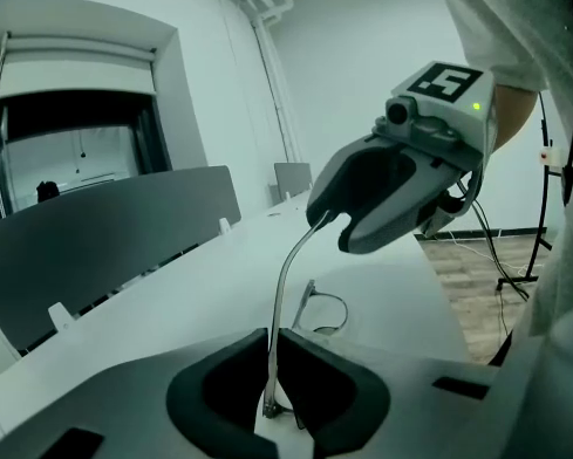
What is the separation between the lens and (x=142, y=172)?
78.5 centimetres

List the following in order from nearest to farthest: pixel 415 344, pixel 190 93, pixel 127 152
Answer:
pixel 415 344
pixel 190 93
pixel 127 152

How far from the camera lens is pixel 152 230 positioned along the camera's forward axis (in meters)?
0.410

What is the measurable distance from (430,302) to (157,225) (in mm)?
599

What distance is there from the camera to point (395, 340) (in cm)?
14.0

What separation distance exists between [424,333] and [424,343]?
0.014 m

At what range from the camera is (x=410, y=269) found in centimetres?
23.9

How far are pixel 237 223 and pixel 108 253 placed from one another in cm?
55.9

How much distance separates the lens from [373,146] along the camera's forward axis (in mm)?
143

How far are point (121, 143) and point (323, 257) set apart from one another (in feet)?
3.972

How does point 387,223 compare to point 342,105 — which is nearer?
point 387,223

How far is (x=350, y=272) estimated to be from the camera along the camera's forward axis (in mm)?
270

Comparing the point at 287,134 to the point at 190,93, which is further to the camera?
the point at 287,134

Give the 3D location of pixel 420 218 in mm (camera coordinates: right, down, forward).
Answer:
(86, -8, 101)

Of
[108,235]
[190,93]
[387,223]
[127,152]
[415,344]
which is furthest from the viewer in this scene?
[127,152]

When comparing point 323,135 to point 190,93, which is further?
point 323,135

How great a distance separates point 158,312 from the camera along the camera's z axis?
0.236m

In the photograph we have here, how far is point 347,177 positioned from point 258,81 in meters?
1.723

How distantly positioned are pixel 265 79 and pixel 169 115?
3.962ft

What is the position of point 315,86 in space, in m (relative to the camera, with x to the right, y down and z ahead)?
(0.322, -1.489, 1.570)

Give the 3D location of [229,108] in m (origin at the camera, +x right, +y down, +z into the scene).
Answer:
(-0.321, -0.714, 0.897)

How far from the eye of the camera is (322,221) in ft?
0.445

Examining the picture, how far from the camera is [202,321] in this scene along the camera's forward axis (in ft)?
0.688
